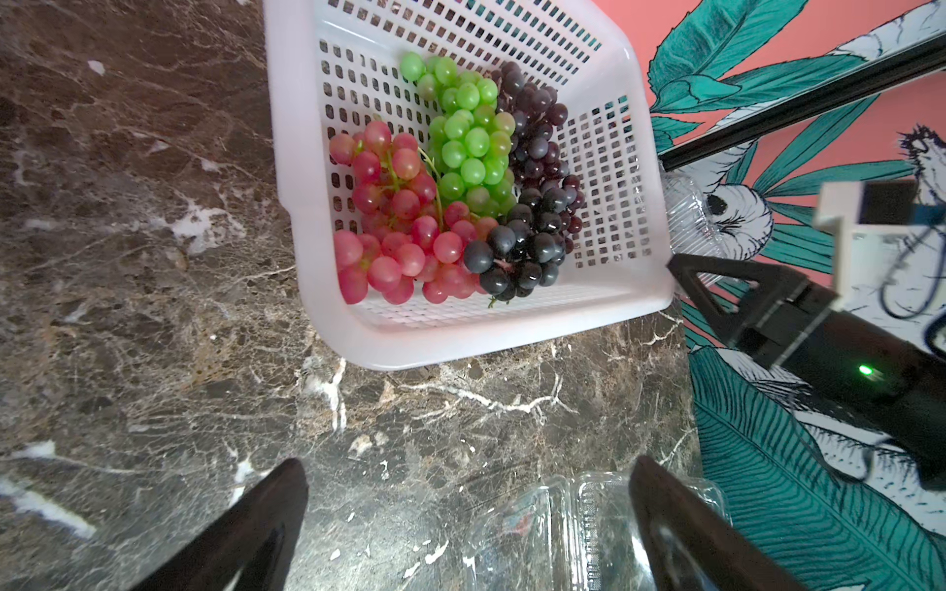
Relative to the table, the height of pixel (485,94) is 6.3 centimetres.
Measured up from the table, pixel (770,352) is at 17.7 centimetres.
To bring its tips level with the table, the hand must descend 15.0 centimetres.
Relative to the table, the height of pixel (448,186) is 4.6 centimetres.
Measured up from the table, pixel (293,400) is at 0.0 centimetres.
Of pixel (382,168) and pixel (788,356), pixel (382,168) is lower.
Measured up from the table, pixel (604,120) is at 7.2 centimetres.
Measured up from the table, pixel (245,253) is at 0.0 centimetres.
